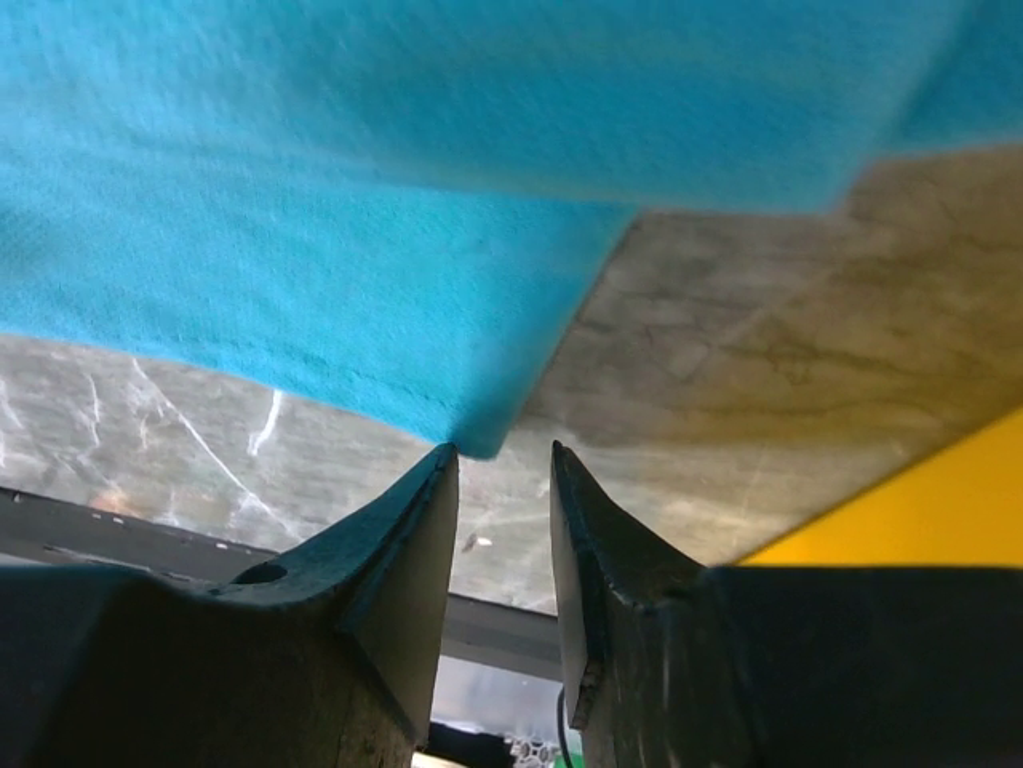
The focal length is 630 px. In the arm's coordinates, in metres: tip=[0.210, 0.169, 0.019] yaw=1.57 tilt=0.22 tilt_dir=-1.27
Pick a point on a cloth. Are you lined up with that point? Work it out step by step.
Cloth: pixel (360, 207)
Going straight down, the gripper lands at: (508, 435)
Error right in the picture ≈ -0.024 m
Error up in the picture ≈ 0.063 m
Picture right, in the arm's axes = (cos(yaw), sin(yaw)) = (cos(1.57), sin(1.57)) = (0.001, 1.000)
Picture up, in the arm's axes = (-sin(yaw), cos(yaw)) = (-1.000, 0.001)
Move = error right × picture right + error up × picture up = -0.024 × (0.001, 1.000) + 0.063 × (-1.000, 0.001) = (-0.063, -0.024) m
Target = tip + move = (0.210, 0.169) + (-0.063, -0.024) = (0.147, 0.145) m
Length of the move = √((-0.063)² + (-0.024)²) = 0.067 m
Lined up (within 0.02 m)? 0.067 ≥ 0.02, so no
